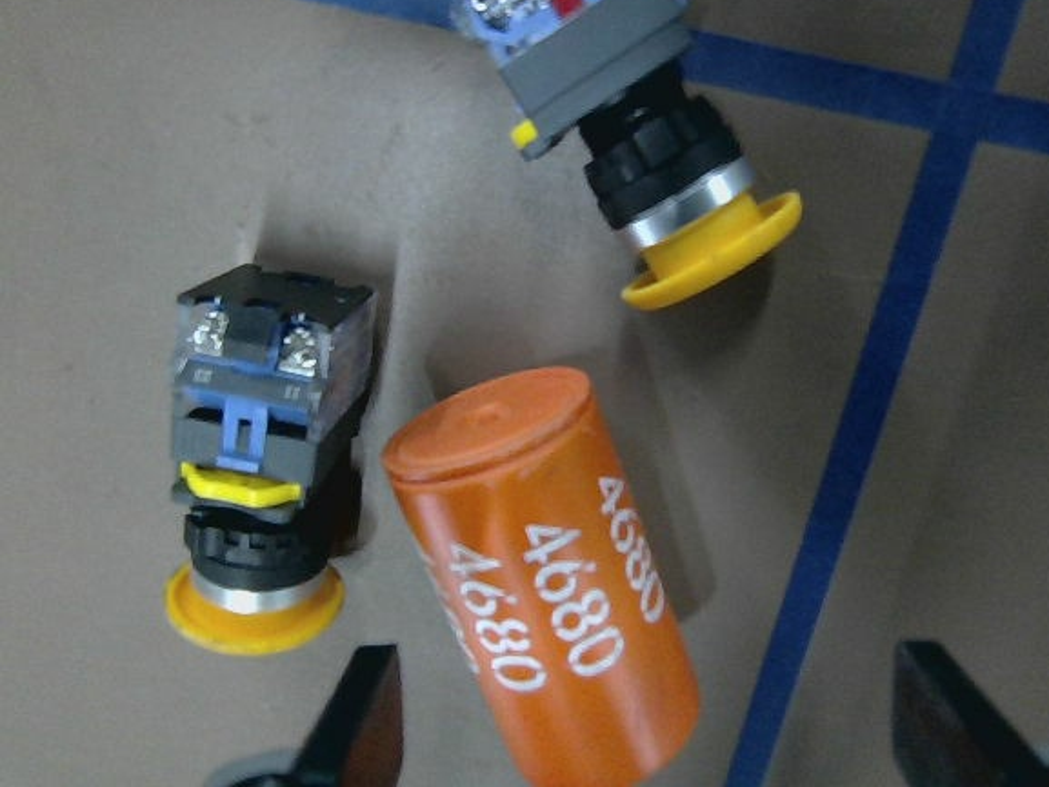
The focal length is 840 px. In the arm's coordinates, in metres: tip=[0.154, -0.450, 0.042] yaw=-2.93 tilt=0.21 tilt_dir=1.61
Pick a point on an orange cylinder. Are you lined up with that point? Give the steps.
Orange cylinder: pixel (506, 477)
Spot straight below the gripper: (649, 621)
Gap right in the image ~ -0.027 m
Gap up in the image ~ 0.035 m
Image right, in the arm's axes = (cos(yaw), sin(yaw)) = (cos(-2.93), sin(-2.93)) = (-0.978, -0.210)
Image up, in the arm's axes = (-sin(yaw), cos(yaw)) = (0.210, -0.978)
Move = gap right * image right + gap up * image up = -0.027 * (-0.978, -0.210) + 0.035 * (0.210, -0.978) = (0.034, -0.029) m
Target = tip + move = (0.154, -0.450) + (0.034, -0.029) = (0.188, -0.479) m
Length of the move = sqrt(0.034**2 + (-0.029)**2) = 0.045 m
Lined up (within 0.02 m)? 0.045 >= 0.02, so no
